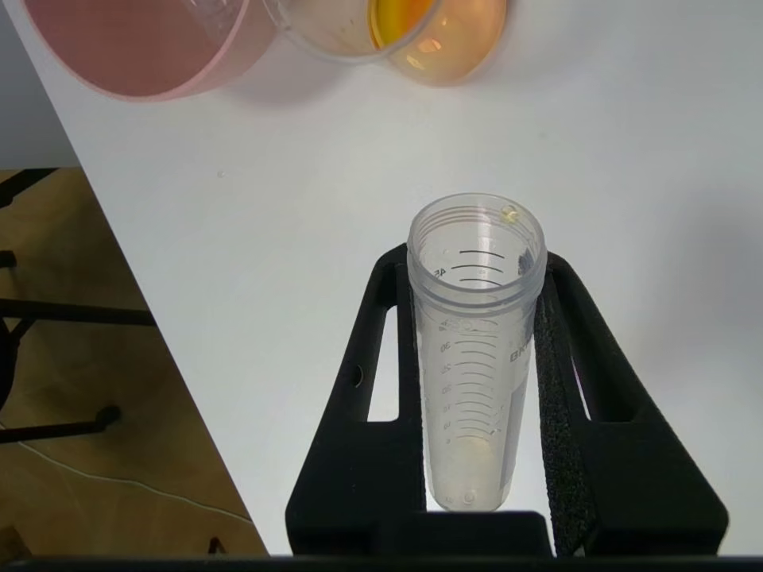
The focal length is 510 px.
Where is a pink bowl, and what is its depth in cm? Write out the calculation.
Position in the image: (144, 48)
Endpoints: (50, 50), (264, 50)
Apparent size = 264 - 50 = 214 px
Physical size ~ 11.5 cm
Distance = focal length * physical size / apparent size = 510 * 11.5 / 214 = 27.4 cm
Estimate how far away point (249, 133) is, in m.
0.332
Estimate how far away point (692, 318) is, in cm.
27.2
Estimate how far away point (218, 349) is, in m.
0.382
